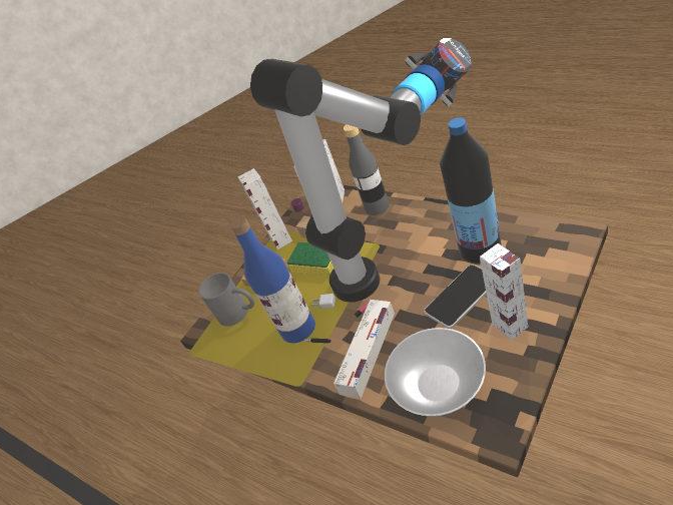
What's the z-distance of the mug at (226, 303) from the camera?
Approximately 4.0ft.

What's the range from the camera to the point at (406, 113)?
The point at (406, 113) sits about 3.4ft away.

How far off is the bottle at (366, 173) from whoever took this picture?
4.2ft from the camera.

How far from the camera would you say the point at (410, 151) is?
I'd say 8.6ft.

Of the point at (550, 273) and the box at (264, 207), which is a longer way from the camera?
The box at (264, 207) is the farther one.

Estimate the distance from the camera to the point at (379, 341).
Looks like 3.6ft.

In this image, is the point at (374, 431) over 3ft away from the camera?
yes

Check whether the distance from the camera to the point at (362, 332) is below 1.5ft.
no

